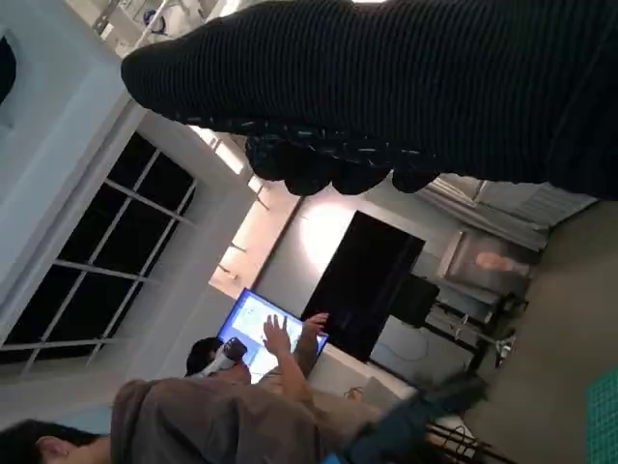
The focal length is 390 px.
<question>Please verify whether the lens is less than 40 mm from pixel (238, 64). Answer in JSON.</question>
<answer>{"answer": false}</answer>
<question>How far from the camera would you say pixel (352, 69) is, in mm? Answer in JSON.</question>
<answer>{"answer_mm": 67}</answer>
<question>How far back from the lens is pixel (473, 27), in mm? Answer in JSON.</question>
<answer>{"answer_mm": 59}</answer>
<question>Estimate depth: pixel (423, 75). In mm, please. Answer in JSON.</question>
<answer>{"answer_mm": 62}</answer>
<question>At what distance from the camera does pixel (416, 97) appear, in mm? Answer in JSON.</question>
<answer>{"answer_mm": 64}</answer>
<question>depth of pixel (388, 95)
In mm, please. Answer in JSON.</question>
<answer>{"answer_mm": 65}</answer>
